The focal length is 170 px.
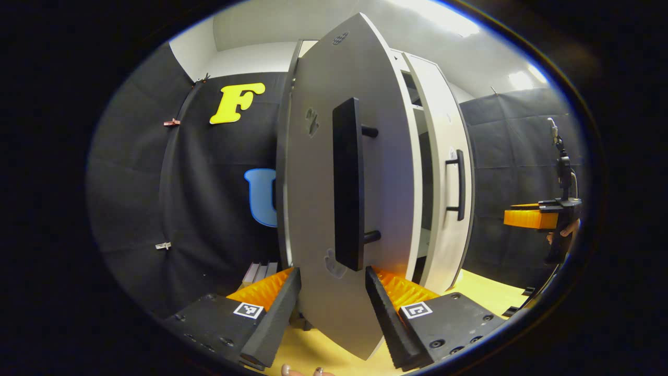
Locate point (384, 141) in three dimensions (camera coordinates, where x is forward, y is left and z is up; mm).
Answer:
(138, -45, 50)

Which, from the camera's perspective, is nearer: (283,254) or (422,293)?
(422,293)

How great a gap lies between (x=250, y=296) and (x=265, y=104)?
946 millimetres

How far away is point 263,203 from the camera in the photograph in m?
0.76

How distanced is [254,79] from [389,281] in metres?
1.14

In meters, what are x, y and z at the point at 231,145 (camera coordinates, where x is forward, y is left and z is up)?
(0.688, 0.502, 0.255)

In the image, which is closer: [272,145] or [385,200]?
[385,200]

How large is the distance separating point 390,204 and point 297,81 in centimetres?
37.0

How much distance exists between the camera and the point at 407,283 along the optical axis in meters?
0.10

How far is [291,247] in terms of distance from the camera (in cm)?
31.2

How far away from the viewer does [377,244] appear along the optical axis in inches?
5.61

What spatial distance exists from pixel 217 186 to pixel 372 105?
2.640ft

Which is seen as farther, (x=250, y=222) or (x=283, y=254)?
(x=250, y=222)

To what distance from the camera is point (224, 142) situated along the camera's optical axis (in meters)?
0.67

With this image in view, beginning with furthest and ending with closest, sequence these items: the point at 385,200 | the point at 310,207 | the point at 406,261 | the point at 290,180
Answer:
the point at 290,180, the point at 310,207, the point at 385,200, the point at 406,261

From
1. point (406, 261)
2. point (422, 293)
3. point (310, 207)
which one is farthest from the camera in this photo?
point (310, 207)

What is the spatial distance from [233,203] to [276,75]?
0.88 meters

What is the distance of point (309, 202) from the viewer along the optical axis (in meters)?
0.24

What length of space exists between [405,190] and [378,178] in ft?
0.10

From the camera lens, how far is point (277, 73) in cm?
74.3

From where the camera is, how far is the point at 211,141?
0.64 meters

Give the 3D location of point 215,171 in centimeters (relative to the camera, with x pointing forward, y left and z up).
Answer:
(66.4, 57.5, 11.0)

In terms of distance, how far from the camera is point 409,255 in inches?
4.46
